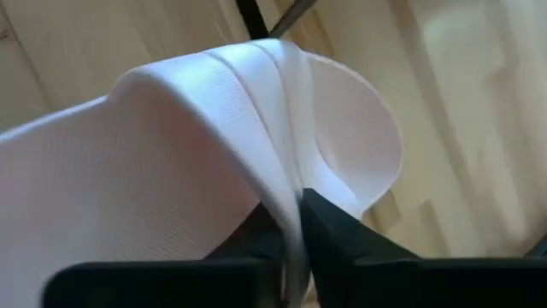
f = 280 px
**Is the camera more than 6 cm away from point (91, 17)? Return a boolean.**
True

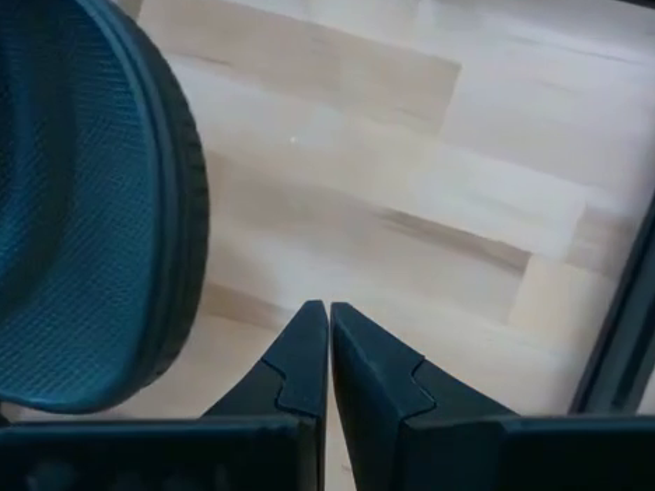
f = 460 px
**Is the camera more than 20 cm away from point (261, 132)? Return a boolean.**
True

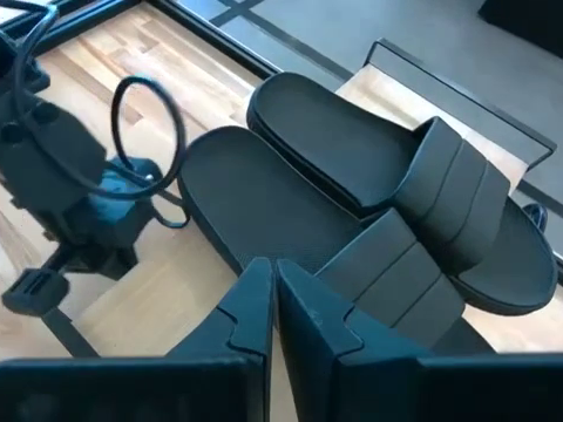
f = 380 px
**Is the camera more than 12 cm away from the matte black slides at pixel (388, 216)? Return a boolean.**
True

